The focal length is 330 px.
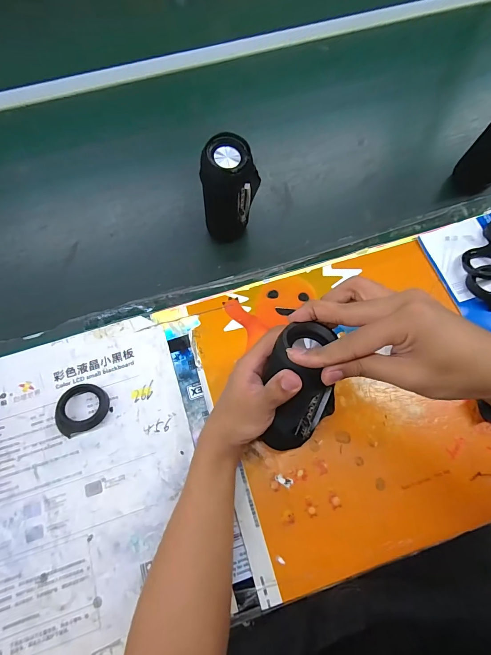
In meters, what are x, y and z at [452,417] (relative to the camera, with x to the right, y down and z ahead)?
(0.264, 0.115, 0.427)

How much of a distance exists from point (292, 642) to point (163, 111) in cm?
89.9

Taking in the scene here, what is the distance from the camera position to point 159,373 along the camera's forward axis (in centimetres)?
44.4

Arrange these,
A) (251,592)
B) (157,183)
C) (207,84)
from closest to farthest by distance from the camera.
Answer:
1. (251,592)
2. (157,183)
3. (207,84)

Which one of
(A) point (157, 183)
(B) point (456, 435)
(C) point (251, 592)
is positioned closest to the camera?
(C) point (251, 592)

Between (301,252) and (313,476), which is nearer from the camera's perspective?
(313,476)

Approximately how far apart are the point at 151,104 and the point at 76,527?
747 mm

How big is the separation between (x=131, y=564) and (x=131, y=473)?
9.3 centimetres

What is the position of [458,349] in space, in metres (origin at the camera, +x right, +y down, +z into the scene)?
(0.155, 0.016, 0.243)

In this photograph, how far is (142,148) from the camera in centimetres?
63.3

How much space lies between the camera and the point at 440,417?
1.405ft

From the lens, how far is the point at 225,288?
1.614ft

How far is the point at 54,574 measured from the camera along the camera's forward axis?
371mm

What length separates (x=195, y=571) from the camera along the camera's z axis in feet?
1.03

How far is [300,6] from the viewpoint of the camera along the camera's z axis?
0.99 meters

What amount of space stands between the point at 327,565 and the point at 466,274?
426 millimetres

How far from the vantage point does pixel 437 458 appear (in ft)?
1.34

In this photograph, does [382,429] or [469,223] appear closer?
[382,429]

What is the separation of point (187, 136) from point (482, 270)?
558 millimetres

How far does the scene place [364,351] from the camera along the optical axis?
0.26 metres

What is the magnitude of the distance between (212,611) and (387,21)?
3.796 feet

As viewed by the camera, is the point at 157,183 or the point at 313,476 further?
the point at 157,183

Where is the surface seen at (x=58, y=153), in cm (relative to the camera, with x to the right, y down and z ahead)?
(-35.8, -33.4, 64.2)
